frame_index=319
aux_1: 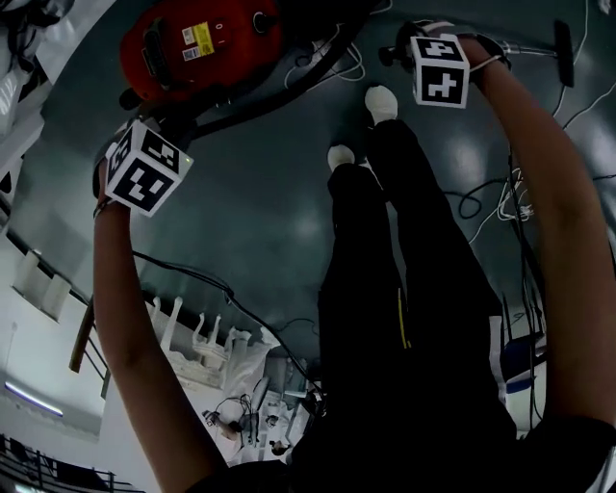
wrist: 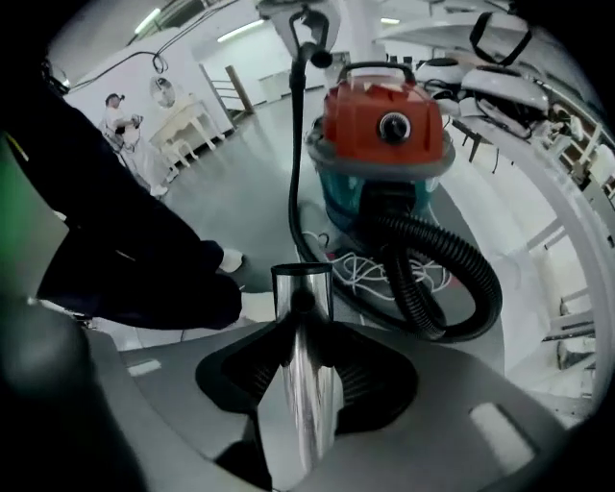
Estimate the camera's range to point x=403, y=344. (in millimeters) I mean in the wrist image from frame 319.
~52 mm

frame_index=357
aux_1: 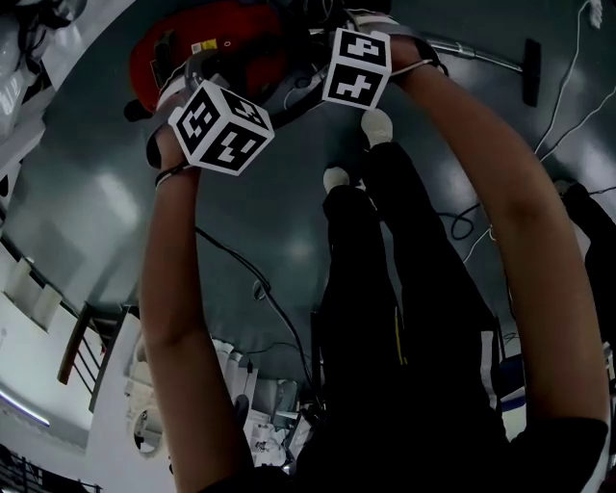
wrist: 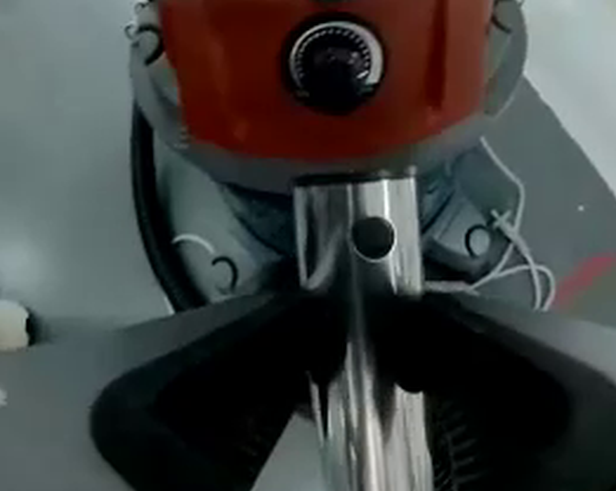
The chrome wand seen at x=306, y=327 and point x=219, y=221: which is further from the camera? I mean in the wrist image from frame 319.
point x=219, y=221

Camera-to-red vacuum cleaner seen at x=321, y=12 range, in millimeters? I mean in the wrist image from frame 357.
~120 mm

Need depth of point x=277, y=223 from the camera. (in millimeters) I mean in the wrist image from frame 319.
~642 mm

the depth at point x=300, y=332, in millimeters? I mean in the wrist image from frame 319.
~85 mm

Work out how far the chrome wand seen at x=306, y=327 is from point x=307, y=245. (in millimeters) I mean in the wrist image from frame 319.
~426 mm

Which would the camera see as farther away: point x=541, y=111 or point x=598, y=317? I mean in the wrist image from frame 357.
point x=541, y=111

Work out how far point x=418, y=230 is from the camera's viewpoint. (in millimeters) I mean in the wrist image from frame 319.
~133 mm

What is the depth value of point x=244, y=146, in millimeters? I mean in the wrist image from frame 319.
~1294 mm

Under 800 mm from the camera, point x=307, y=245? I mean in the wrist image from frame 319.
yes

